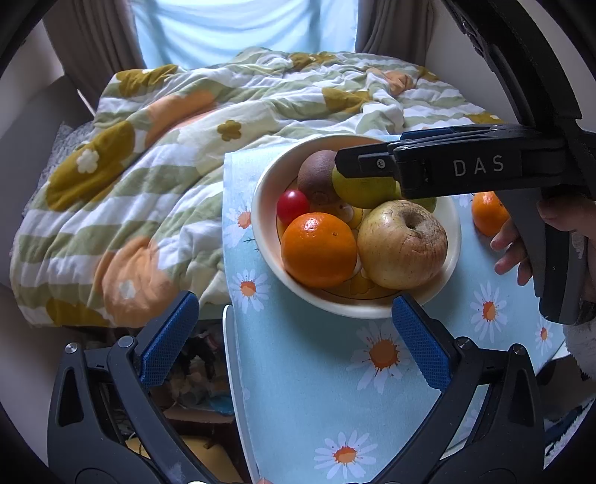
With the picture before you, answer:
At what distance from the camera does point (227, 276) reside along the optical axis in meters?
0.20

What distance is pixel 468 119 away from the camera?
58.0 centimetres

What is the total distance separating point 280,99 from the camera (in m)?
0.61

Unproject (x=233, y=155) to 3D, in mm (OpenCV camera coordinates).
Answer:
(-84, -96, 286)

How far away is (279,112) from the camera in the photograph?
604 millimetres

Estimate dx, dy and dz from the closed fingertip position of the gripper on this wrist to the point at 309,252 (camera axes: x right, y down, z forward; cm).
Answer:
(0.9, -1.8, 2.3)

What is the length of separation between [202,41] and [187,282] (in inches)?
52.38

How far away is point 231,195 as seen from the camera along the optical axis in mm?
250

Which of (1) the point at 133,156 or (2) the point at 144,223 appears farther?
(1) the point at 133,156

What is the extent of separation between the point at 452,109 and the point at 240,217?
93.6 centimetres

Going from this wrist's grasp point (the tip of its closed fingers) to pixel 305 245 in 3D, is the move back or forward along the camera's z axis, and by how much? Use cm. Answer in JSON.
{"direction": "forward", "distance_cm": 2.4}

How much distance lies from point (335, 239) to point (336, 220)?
0.02 m

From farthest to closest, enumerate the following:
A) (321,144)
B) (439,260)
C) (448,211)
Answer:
(321,144) → (448,211) → (439,260)

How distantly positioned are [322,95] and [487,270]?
0.63 metres

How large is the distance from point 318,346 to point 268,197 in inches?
5.58

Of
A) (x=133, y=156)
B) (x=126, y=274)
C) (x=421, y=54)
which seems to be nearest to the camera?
(x=126, y=274)

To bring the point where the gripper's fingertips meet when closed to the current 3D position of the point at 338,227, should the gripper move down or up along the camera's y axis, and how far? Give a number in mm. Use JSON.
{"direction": "up", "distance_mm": 35}

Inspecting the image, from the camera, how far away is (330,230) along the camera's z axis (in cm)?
15.9

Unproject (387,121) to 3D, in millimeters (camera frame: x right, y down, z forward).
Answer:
(226, -265, 495)

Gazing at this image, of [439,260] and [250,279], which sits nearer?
[439,260]

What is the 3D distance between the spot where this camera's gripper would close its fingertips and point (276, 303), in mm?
68

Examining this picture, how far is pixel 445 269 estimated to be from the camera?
0.538 feet

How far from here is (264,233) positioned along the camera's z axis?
0.19 metres

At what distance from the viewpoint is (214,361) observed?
0.60 m

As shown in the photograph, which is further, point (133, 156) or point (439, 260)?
point (133, 156)

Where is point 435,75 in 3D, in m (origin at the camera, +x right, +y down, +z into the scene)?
(0.742, -0.815, 0.854)

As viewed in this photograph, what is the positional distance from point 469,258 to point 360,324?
14.9 cm
